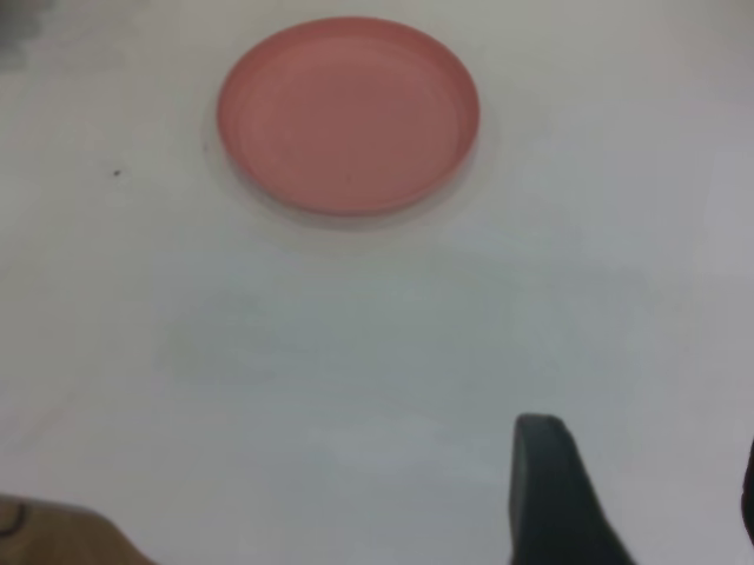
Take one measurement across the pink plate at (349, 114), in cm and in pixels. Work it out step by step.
True span ≈ 20.4 cm
Opposite edges: (218, 116), (478, 116)
Apparent span = 478 − 218 = 260 px
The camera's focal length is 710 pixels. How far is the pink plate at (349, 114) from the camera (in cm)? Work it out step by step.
Depth = focal length × true span ÷ apparent span = 710 × 20.4 ÷ 260 = 55.7 cm
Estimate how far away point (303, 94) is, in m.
0.586
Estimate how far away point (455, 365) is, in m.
0.467
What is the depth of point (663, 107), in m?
0.584
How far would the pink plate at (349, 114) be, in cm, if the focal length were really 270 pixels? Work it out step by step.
Depth = focal length × true span ÷ apparent span = 270 × 20.4 ÷ 260 = 21.2 cm
